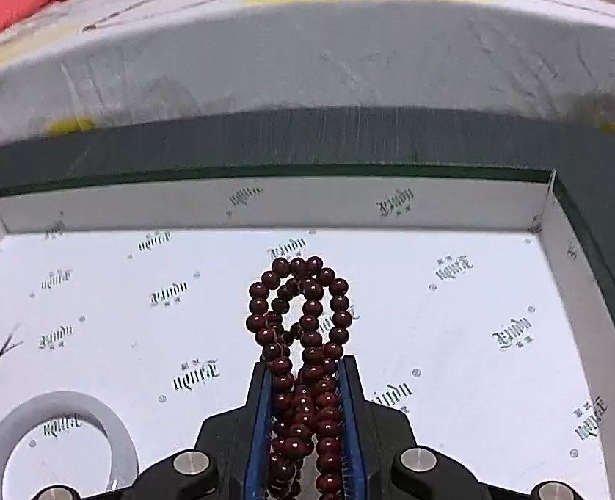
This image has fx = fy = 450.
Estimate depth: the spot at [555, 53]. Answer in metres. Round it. Approximately 0.32 m
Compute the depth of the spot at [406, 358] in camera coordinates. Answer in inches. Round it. Approximately 6 in
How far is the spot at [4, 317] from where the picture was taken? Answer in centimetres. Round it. Approximately 19 cm
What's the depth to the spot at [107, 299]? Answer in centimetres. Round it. Approximately 20 cm
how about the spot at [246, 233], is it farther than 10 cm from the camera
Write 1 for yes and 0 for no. 1
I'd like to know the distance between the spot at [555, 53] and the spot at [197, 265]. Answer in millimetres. Approximately 342 mm
